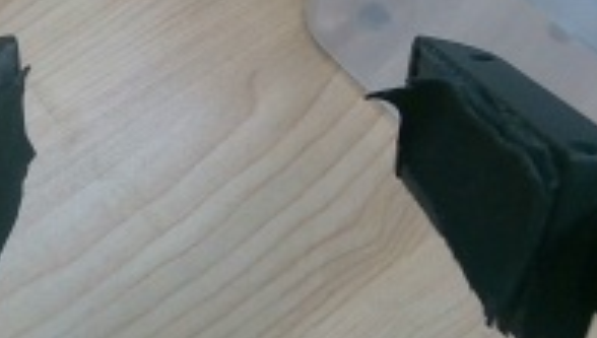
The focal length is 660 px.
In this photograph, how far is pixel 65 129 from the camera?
23.3 cm

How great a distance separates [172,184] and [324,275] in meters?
0.059

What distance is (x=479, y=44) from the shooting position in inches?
7.84

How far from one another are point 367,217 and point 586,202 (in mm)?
156

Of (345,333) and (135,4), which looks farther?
(135,4)

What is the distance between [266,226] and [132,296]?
51 millimetres

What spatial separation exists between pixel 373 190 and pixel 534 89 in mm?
146

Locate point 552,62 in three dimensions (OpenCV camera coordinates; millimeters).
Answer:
(64, -28, 184)

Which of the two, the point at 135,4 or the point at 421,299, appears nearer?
the point at 421,299

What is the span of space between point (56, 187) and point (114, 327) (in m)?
0.053

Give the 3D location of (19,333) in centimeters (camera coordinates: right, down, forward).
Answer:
(-8.8, 5.3, 20.3)

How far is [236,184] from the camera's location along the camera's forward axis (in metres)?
0.235

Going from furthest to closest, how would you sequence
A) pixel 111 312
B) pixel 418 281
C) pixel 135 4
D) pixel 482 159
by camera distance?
pixel 135 4
pixel 418 281
pixel 111 312
pixel 482 159

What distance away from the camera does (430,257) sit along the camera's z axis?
0.235 metres

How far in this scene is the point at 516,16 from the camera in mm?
183

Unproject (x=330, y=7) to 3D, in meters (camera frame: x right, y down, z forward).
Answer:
(0.011, -0.059, 0.242)

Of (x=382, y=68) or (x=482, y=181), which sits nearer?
(x=482, y=181)

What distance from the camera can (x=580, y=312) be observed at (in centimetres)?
8.9

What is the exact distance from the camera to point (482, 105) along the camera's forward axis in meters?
0.095

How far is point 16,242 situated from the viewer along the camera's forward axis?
21.4 centimetres

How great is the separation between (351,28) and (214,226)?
8.5 centimetres

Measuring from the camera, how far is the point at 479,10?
0.626ft

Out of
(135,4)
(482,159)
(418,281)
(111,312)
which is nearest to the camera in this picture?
(482,159)
